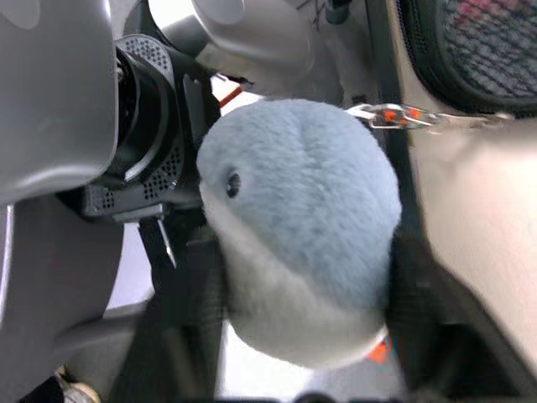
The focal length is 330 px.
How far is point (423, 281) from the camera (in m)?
0.071
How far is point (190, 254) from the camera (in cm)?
8.1
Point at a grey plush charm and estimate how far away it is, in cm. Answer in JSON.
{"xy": [303, 218], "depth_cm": 7.1}
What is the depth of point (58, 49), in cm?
10.2
